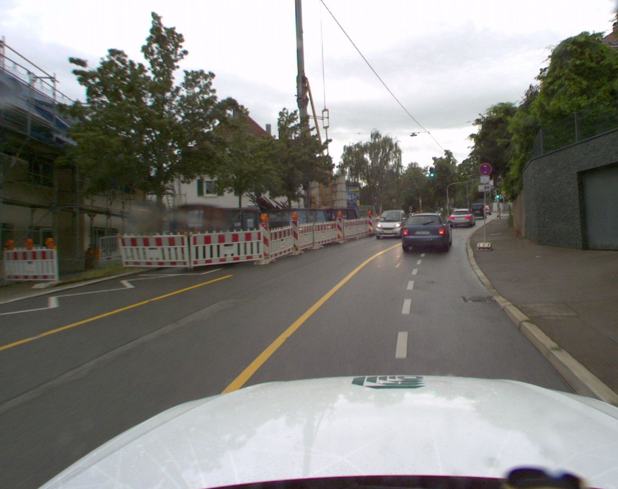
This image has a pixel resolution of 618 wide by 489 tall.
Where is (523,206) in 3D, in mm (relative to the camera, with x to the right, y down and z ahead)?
(9425, -1618, 17674)

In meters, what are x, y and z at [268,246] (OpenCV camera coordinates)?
(-1.16, 0.02, 14.27)

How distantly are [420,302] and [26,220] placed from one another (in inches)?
724

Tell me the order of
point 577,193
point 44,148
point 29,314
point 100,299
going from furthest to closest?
point 44,148 > point 577,193 > point 100,299 > point 29,314

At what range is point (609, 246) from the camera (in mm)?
10784

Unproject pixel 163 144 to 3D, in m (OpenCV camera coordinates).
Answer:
(-4.45, -3.18, 14.54)

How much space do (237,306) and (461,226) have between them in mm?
28159

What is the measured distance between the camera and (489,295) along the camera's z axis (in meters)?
7.32

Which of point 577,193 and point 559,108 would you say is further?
point 559,108

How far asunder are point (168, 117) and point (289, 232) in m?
5.58

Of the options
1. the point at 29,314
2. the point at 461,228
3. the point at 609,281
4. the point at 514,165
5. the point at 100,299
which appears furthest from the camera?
the point at 461,228

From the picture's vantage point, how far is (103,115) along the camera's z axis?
14526mm

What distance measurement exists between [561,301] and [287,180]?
22031 millimetres

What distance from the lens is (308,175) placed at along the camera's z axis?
26.2 metres

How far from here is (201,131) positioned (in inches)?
594

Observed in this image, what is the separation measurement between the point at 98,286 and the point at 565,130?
649 inches

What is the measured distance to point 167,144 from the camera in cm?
1479

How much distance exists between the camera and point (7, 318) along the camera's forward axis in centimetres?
797

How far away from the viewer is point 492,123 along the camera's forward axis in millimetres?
22810

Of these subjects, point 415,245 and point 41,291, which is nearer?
point 41,291

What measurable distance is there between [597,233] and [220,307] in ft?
34.0

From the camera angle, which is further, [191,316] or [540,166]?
[540,166]

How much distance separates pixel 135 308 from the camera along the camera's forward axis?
319 inches
